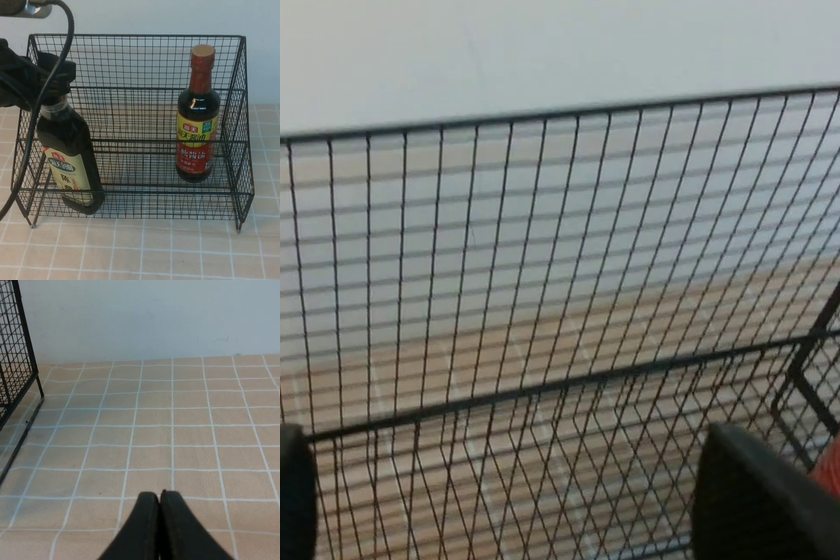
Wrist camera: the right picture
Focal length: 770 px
Weighing the point at <572, 488> against the point at <788, 298> for camera distance, the nearer is the point at <572, 488>.
Along the camera's viewing axis, the point at <474, 28> is 33.9 centimetres out.
The distance between the lens and the point at <430, 174> is 38.4 centimetres.
Checking the point at <449, 93> against the point at <645, 138>, the one with less depth is the point at <449, 93>.
